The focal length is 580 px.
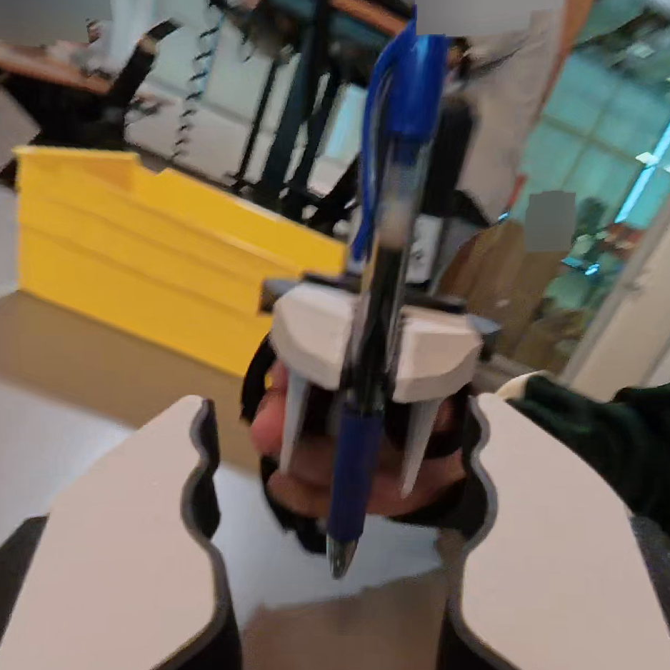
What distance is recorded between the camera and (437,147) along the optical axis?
0.257 metres

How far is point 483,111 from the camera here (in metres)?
2.027

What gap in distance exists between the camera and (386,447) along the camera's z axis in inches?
8.46

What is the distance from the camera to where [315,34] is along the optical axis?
1.664 metres

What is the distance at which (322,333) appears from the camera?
15.4cm

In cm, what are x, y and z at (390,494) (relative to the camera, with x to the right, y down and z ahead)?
(2.3, 6.5, 22.4)

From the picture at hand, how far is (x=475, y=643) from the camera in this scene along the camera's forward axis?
64mm

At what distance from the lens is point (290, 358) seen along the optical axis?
15.9 cm

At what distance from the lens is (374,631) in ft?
0.833

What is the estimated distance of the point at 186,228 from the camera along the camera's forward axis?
1.428 ft
